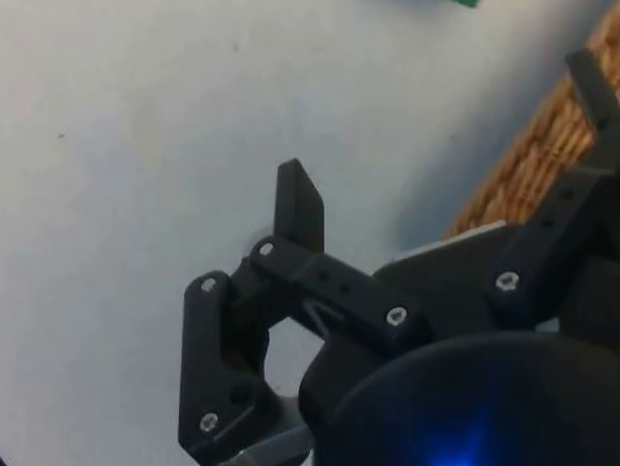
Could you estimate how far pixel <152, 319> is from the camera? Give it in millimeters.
512
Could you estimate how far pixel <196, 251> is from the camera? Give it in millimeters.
477
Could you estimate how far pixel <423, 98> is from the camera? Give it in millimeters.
408
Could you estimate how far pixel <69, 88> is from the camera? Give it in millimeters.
423
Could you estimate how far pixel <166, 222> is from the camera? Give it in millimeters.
467
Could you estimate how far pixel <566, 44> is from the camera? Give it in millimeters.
387
